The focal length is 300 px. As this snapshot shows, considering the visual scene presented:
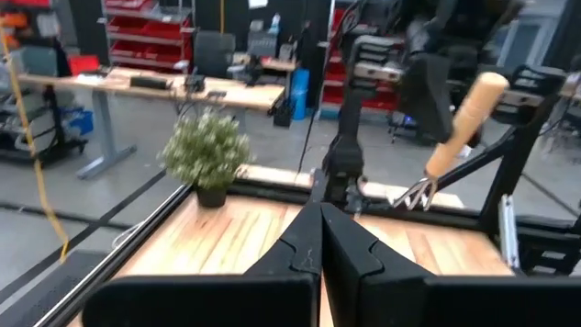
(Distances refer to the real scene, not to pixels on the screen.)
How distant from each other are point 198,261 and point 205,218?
0.138 m

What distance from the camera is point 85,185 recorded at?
7.668 feet

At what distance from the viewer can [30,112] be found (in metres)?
2.288

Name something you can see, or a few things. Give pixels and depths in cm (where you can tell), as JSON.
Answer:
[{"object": "tines", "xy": [415, 194]}, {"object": "wooden-handled rake", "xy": [466, 126], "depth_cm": 21.0}]

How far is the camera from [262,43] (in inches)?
183.92

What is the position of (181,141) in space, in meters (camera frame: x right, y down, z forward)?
(-0.223, -0.044, 0.607)

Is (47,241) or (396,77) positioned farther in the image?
(47,241)

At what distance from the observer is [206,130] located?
1.970 feet

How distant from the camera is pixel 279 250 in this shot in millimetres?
70

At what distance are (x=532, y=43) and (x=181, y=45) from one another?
5.331 metres

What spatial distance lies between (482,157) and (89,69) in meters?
2.649

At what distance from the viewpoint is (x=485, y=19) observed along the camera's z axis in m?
0.246

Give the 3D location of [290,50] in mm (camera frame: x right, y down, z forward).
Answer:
(-1, -1683, 4427)

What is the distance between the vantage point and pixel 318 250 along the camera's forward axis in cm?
7.1

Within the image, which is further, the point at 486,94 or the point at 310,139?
the point at 310,139

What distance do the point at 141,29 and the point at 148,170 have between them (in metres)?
3.003

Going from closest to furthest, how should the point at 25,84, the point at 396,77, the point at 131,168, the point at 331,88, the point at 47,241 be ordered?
the point at 396,77 → the point at 47,241 → the point at 25,84 → the point at 131,168 → the point at 331,88

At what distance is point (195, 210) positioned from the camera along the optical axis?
0.683 m
